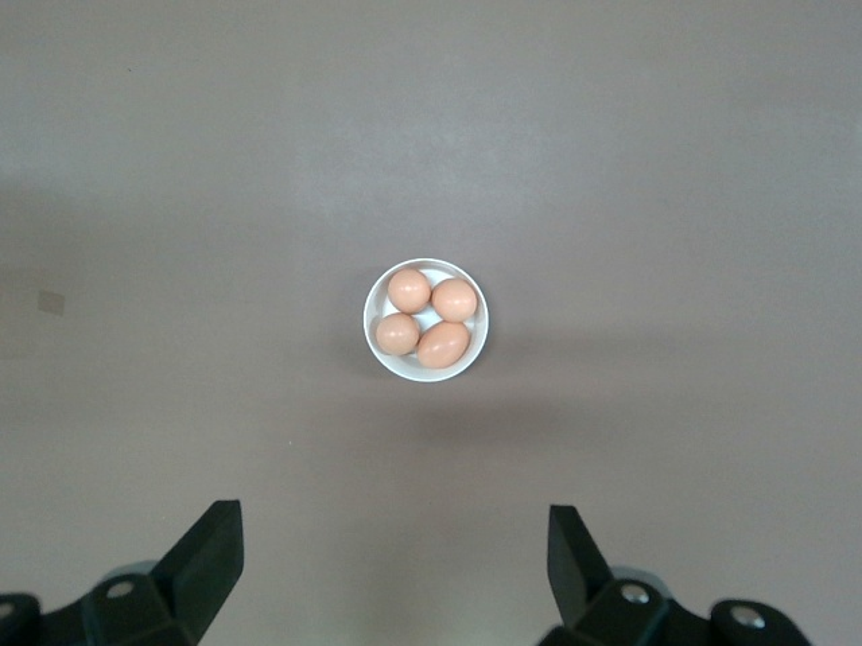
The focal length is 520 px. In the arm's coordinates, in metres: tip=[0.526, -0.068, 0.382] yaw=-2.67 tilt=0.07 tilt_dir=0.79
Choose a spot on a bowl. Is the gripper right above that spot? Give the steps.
Bowl: at (426, 320)
Spot straight below the gripper: (443, 339)
Gap right in the image ≈ -0.018 m
Gap up in the image ≈ 0.015 m
Image right, in the arm's axes = (cos(yaw), sin(yaw)) = (cos(-2.67), sin(-2.67)) = (-0.891, -0.454)
Image up, in the arm's axes = (-sin(yaw), cos(yaw)) = (0.454, -0.891)
Move = gap right × image right + gap up × image up = -0.018 × (-0.891, -0.454) + 0.015 × (0.454, -0.891) = (0.023, -0.005) m
Goal = tip + move = (0.526, -0.068) + (0.023, -0.005) = (0.549, -0.073) m
Distance to move = √(0.023² + (-0.005)²) = 0.024 m
Lined up (within 0.02 m)? 0.024 ≥ 0.02, so no
